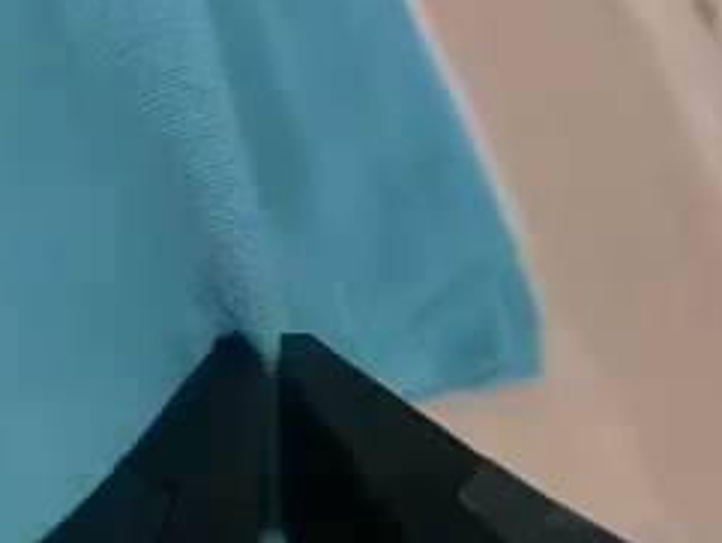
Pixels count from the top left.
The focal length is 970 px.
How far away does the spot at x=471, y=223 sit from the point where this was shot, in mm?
234
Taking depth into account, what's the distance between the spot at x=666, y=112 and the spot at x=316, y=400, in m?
0.177
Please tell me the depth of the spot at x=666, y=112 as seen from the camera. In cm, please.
24.1
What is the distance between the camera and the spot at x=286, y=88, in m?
0.225
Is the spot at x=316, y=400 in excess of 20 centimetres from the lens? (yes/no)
no
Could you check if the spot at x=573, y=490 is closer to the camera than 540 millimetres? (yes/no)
yes
